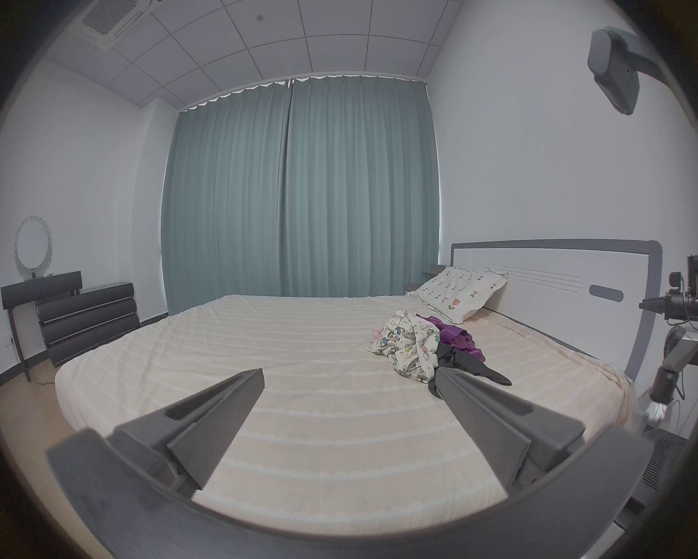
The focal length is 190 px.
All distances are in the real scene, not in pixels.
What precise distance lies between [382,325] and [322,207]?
131.8cm

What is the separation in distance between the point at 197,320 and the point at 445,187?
223.9cm

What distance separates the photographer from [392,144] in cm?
167.9

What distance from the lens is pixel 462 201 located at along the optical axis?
1.339m

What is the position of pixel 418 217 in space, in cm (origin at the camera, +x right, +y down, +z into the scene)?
(72.1, -63.1, 181.0)

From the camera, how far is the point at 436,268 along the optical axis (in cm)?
177.1

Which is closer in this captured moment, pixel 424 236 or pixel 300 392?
pixel 300 392

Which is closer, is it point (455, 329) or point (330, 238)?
point (455, 329)

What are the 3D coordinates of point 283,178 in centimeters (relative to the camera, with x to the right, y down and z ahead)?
(-65.6, -102.0, 172.1)

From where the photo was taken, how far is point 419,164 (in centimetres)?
170.3

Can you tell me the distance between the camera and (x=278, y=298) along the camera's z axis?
1.468 metres

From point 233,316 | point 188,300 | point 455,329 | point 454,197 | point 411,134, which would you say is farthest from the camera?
point 188,300

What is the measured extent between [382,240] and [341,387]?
5.093ft

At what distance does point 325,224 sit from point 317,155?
0.730 m

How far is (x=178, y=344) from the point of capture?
60.6 centimetres

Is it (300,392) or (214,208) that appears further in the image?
(214,208)

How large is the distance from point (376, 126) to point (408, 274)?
1615 millimetres

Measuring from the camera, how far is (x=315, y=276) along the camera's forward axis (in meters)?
1.865

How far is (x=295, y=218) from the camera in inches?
70.05

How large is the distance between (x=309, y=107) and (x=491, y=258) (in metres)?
2.276

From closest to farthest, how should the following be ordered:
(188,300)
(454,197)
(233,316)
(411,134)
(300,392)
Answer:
(300,392)
(233,316)
(454,197)
(411,134)
(188,300)

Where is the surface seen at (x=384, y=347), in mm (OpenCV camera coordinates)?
(125, 235, 629)

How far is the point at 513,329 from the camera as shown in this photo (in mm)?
733
